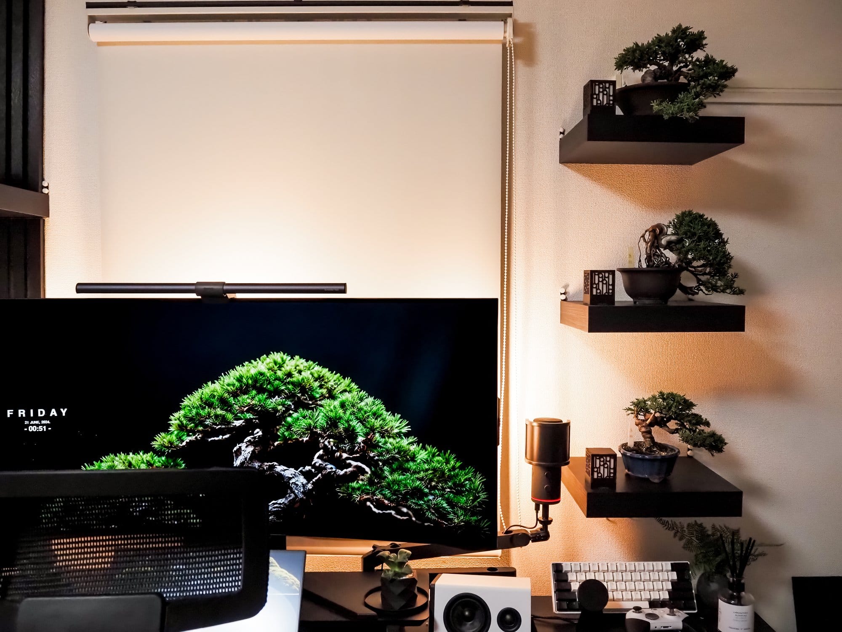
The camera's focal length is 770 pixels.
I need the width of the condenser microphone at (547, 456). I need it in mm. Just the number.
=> 88
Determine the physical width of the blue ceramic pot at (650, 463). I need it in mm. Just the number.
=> 104
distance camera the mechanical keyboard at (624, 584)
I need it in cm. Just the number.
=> 156.9
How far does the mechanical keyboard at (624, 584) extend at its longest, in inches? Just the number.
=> 11.2
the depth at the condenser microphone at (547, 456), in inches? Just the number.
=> 61.9
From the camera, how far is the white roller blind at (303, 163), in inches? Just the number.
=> 67.3
